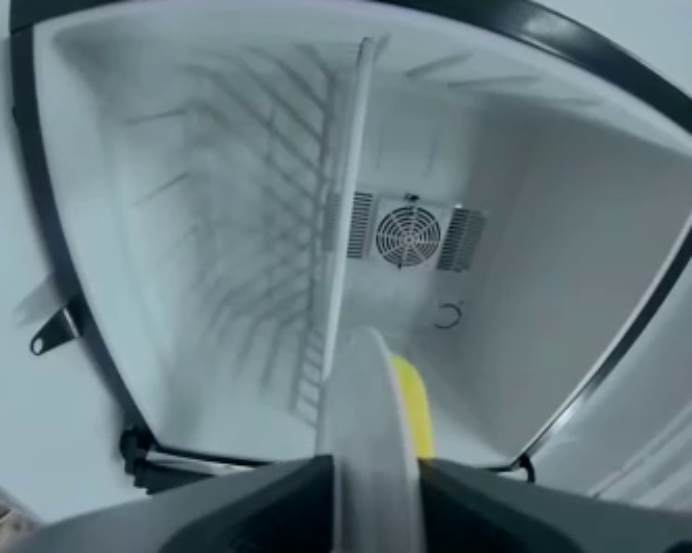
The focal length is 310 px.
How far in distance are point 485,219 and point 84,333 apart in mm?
407

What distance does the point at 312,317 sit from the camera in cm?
42.9

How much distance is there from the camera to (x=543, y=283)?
0.285 metres

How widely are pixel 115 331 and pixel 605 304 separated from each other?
1.237 ft

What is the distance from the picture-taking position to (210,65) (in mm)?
263

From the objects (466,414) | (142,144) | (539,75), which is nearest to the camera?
(539,75)

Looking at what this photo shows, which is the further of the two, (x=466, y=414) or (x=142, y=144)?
(x=466, y=414)

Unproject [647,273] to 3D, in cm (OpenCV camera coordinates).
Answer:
(21.4, -0.7, 16.9)

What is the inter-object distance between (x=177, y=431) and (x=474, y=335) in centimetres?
37.9

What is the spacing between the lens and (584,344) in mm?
220

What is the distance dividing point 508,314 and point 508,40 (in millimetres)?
300

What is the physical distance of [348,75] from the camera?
277 millimetres

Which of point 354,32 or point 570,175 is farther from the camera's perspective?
point 570,175

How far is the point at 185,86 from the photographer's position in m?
0.246

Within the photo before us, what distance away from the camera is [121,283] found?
0.206m

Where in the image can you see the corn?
[418,396]

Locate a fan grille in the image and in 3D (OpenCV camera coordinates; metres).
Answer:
[404, 231], at (0.067, -0.052, 0.356)

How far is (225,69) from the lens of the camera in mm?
270

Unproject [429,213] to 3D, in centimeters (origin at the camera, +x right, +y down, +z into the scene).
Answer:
(9.2, -7.2, 34.2)
